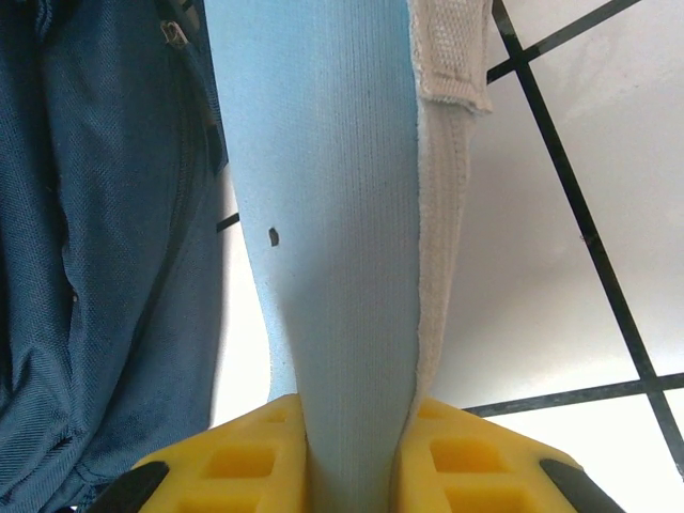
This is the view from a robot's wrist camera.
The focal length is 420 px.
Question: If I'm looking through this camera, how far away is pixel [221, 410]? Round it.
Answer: around 20 centimetres

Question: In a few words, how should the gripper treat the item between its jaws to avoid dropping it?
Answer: Maintain a firm, steady grip.

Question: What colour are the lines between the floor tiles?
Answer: The lines between the floor tiles are black.

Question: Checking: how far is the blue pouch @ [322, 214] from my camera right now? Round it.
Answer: around 6 centimetres

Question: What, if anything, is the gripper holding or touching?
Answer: The gripper is holding a light blue, fabric-like item with a beige edge.

